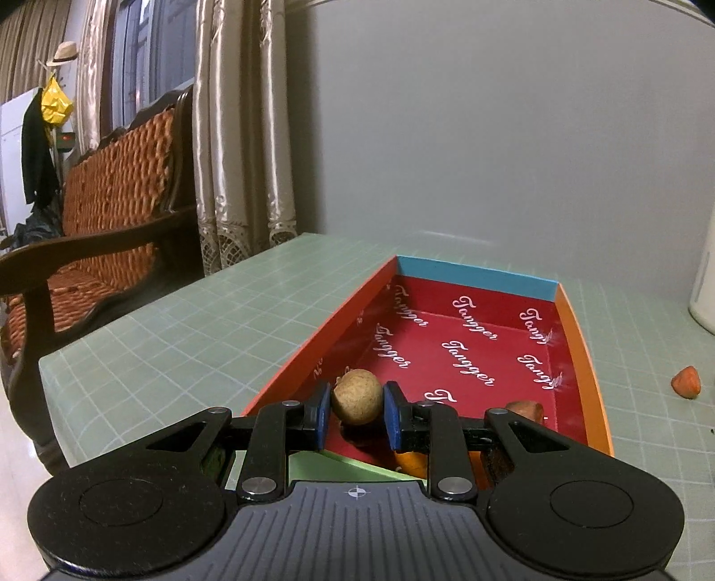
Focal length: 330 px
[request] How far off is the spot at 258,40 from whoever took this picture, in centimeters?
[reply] 49.7 cm
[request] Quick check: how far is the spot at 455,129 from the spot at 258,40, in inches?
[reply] 17.4 in
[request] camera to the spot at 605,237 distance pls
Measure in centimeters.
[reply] 42.0 cm
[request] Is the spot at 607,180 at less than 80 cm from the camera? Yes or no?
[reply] Yes
